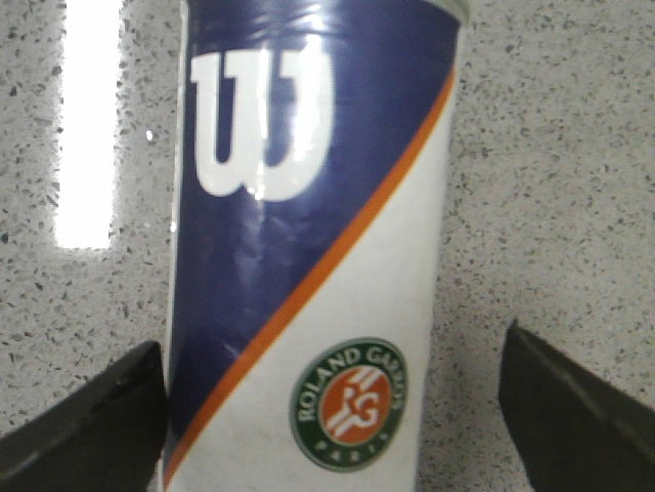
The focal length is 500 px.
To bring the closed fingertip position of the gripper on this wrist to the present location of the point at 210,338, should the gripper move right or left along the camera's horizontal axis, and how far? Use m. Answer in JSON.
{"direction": "left", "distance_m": 0.027}

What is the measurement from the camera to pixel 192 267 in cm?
10.9

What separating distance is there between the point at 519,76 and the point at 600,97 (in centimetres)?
3.6

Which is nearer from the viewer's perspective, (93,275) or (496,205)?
(93,275)

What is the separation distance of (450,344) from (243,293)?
0.383 feet

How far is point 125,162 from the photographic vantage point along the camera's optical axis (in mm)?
162

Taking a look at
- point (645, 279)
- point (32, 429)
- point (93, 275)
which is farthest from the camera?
point (645, 279)

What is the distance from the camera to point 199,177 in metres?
0.107

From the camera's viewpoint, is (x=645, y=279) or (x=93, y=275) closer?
(x=93, y=275)

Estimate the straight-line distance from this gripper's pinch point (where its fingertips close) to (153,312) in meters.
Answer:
0.080

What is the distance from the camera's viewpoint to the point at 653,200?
8.27 inches

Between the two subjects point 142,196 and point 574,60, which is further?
point 574,60

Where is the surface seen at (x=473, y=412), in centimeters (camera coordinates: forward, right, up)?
(20.1, 5.9, -7.0)

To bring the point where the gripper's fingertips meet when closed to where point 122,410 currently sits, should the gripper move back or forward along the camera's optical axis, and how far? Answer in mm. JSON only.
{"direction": "back", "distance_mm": 24}

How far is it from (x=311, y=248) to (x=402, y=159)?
2.7 cm

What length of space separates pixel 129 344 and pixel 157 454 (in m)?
0.068

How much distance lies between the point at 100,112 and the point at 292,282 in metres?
0.097

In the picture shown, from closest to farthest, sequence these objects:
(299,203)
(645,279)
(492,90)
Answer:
(299,203) → (492,90) → (645,279)

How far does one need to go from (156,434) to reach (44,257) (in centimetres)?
8.2

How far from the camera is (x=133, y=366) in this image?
0.324 ft

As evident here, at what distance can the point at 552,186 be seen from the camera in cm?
19.8

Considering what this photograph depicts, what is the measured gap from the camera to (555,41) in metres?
0.192

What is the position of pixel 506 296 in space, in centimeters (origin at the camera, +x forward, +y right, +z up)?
(19.9, 7.1, -2.4)

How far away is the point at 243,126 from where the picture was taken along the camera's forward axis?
0.332 feet

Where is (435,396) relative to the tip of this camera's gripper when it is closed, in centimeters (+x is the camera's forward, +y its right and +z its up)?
(8.0, 4.0, -3.1)

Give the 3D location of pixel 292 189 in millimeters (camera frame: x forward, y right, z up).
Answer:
(101, -6, 9)

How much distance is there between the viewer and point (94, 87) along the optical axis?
15.8 centimetres
